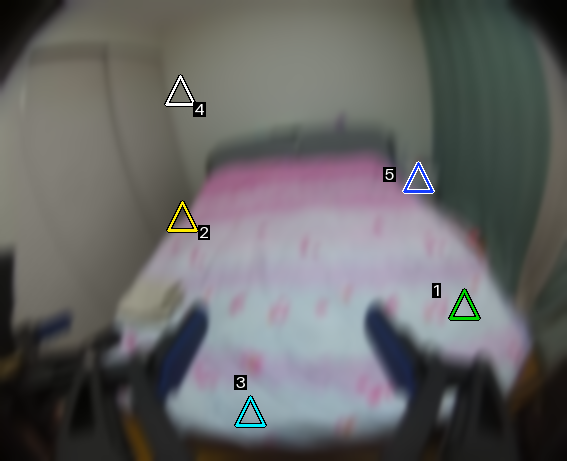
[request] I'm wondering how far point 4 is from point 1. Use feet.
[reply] 9.8 feet
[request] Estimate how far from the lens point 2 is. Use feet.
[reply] 7.6 feet
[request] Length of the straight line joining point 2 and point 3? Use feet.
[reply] 7.5 feet
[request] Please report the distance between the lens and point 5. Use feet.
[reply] 6.5 feet
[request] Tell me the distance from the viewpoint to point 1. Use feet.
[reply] 1.9 feet
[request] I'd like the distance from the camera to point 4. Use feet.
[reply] 6.0 feet
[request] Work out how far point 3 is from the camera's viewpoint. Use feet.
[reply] 1.5 feet
